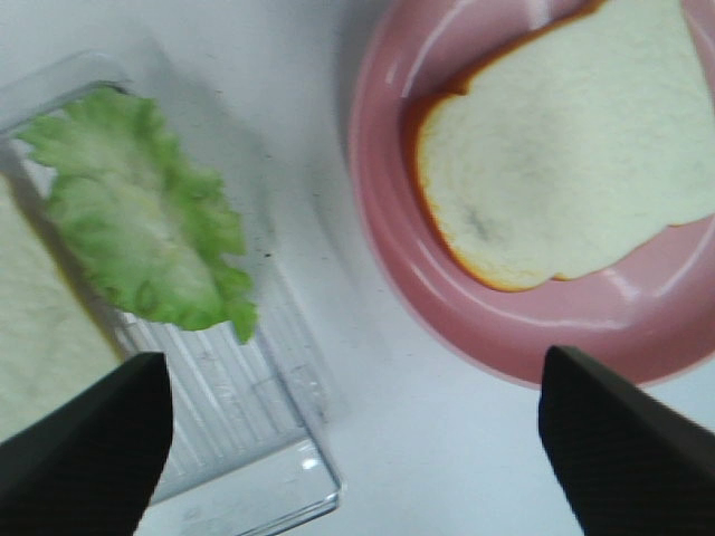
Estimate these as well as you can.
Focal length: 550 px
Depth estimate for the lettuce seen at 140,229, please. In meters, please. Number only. 0.237
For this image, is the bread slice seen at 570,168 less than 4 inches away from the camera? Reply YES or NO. NO
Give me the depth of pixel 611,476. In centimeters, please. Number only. 9.3
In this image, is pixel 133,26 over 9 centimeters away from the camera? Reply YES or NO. YES
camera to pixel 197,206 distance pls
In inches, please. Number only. 7.1
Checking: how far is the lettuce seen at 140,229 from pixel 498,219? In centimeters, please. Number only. 15.3
